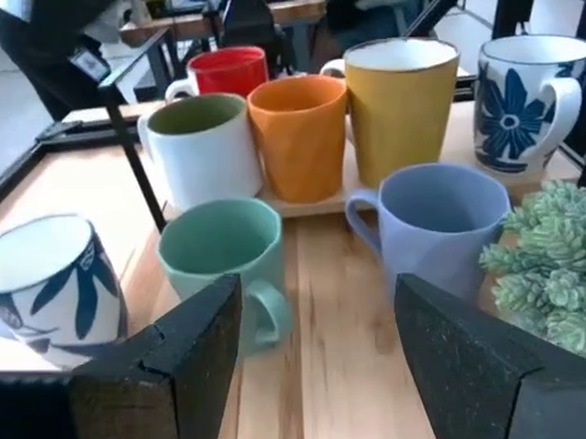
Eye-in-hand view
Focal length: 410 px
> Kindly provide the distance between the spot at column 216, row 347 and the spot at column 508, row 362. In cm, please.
5 centimeters
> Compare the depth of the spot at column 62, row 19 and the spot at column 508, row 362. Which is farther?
The spot at column 62, row 19
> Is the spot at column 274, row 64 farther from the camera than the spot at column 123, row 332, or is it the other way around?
The spot at column 274, row 64
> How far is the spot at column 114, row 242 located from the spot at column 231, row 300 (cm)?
41 centimeters
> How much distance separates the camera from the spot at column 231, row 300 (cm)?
9 centimeters
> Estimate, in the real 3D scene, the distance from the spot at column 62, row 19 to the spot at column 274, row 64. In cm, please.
39 centimeters
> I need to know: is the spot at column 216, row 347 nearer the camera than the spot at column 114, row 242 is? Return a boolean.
True
